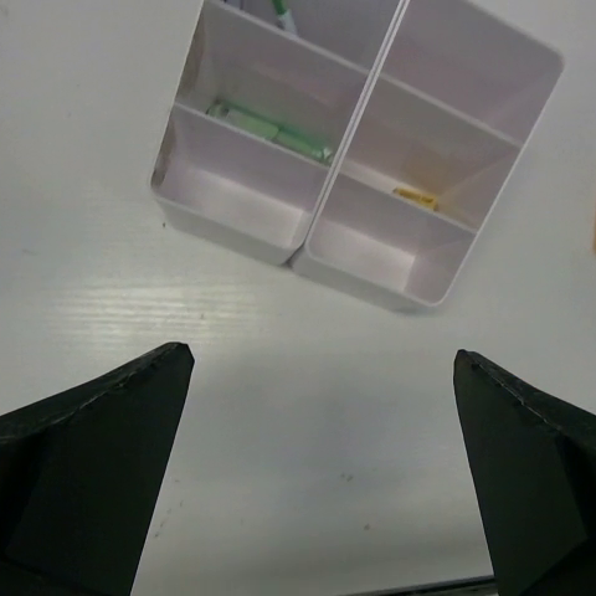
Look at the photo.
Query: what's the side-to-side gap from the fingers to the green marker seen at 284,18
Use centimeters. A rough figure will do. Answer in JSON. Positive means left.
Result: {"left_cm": 3}
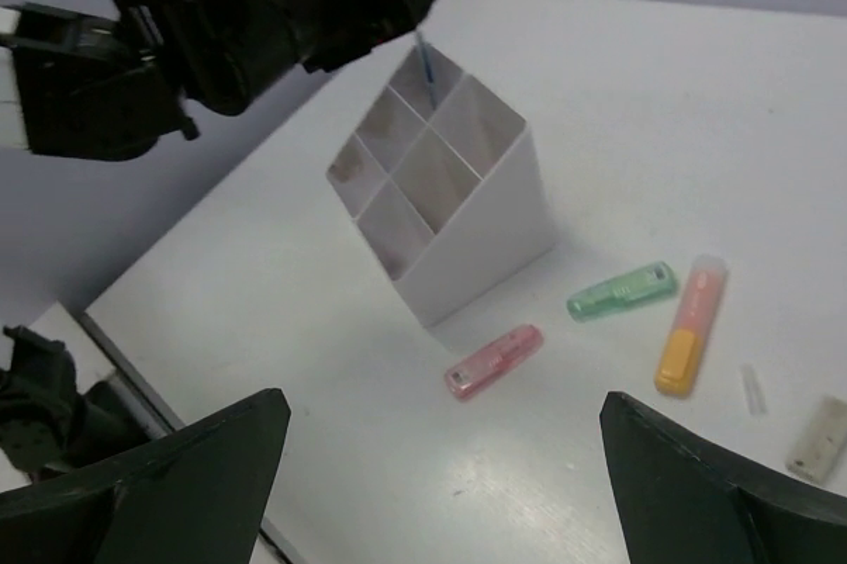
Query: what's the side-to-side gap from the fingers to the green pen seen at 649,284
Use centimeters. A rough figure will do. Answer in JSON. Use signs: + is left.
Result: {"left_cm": -15}
